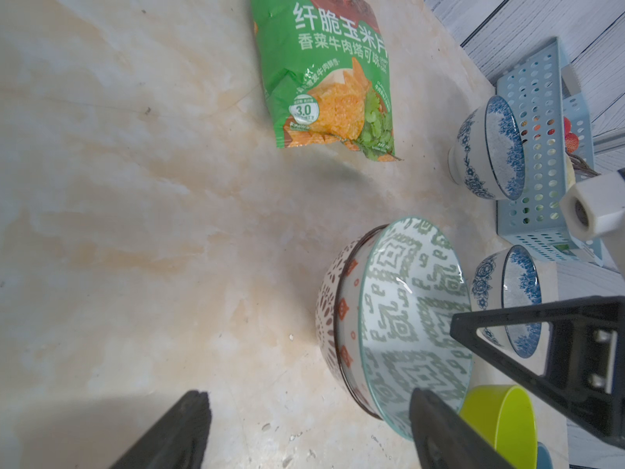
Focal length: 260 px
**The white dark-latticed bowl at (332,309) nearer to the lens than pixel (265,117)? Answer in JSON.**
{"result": true}

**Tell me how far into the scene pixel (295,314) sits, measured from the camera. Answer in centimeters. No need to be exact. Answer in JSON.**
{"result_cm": 19}

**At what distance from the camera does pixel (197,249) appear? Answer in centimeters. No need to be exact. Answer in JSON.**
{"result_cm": 15}

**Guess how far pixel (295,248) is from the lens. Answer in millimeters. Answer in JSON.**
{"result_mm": 194}

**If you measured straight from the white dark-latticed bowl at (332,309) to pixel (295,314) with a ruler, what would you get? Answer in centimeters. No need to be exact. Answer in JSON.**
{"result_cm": 6}

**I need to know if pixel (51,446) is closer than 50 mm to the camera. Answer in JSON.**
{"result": false}

